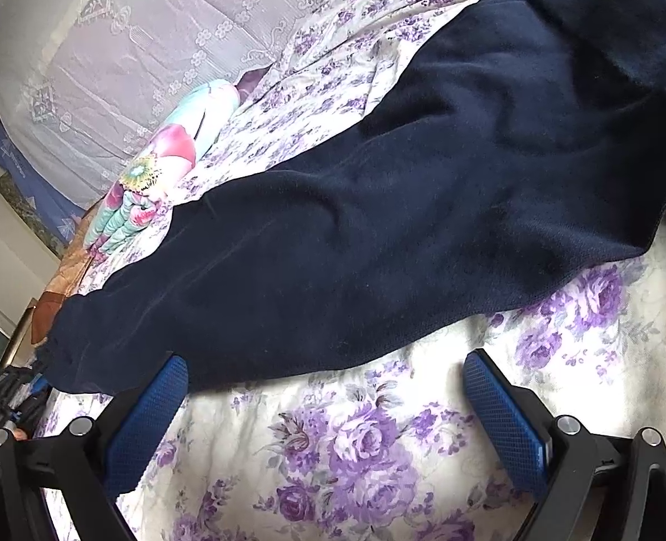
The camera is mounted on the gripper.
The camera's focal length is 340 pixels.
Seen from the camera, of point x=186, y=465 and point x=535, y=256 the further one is point x=186, y=465.
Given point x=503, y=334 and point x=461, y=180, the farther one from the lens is point x=461, y=180.
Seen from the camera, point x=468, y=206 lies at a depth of 14 centimeters.
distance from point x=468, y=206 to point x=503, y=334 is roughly 6 centimeters
